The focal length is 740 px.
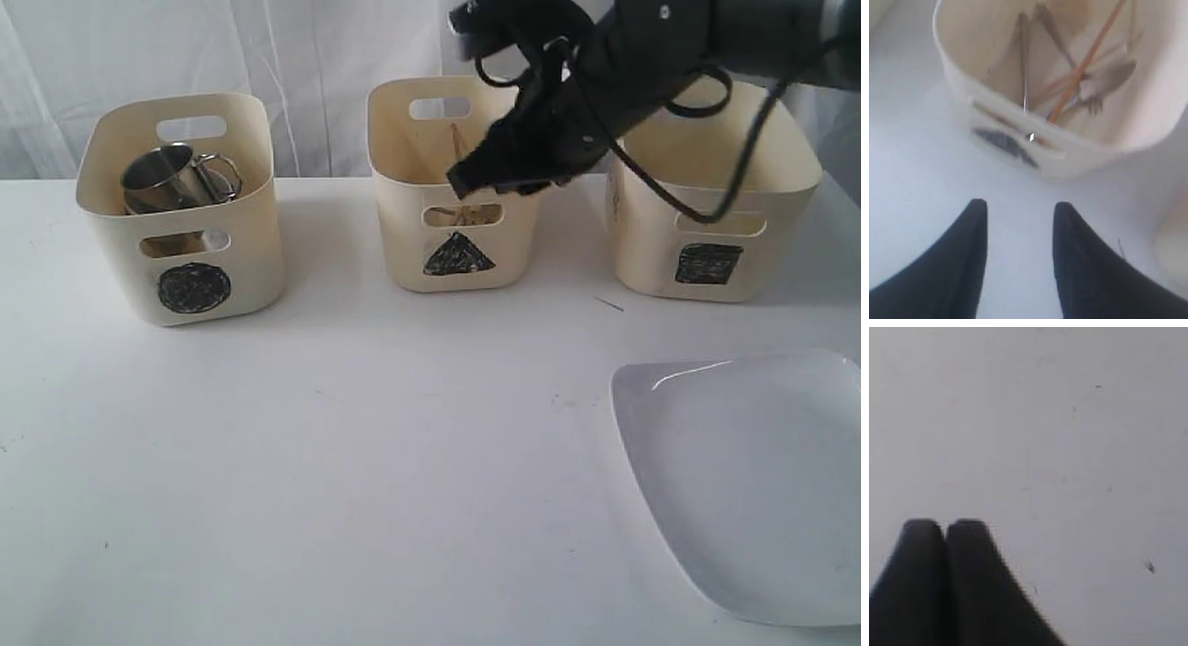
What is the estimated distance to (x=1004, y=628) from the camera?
0.087 meters

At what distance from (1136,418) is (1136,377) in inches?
0.99

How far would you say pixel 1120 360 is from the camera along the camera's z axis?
1.087ft

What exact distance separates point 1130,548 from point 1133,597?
19 mm

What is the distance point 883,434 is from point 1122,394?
0.102m

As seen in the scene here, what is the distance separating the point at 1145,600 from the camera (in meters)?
0.254

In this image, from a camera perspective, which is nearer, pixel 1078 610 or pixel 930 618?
pixel 930 618

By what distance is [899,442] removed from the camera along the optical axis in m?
0.301

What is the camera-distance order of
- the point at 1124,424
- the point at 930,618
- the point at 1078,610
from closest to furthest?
the point at 930,618 → the point at 1078,610 → the point at 1124,424

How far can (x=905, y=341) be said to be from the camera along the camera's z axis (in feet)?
1.127

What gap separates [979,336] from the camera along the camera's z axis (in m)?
0.345

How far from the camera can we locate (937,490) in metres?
0.284

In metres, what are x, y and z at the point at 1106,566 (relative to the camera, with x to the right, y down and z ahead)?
(0.025, 0.026, 0.262)

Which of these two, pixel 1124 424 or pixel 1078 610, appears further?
pixel 1124 424

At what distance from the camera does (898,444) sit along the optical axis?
11.78 inches

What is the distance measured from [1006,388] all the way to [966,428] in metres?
0.030

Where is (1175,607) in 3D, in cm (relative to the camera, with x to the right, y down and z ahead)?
(4.5, 3.7, 25.2)

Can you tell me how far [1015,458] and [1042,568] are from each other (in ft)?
0.167

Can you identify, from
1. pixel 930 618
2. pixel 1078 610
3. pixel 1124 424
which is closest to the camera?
pixel 930 618

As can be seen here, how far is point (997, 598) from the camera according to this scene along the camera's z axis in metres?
0.094

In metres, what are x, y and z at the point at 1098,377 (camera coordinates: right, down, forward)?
(0.030, -0.047, 0.324)

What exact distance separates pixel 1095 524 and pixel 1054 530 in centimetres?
1.5
